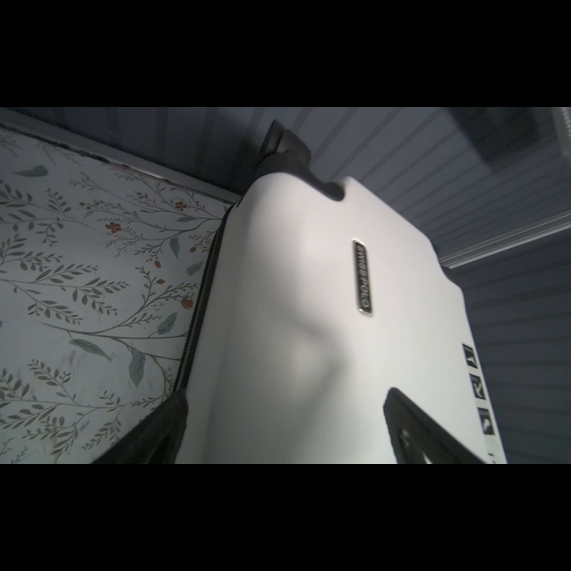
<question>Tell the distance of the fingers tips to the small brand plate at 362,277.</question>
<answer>approx. 9.7 centimetres</answer>
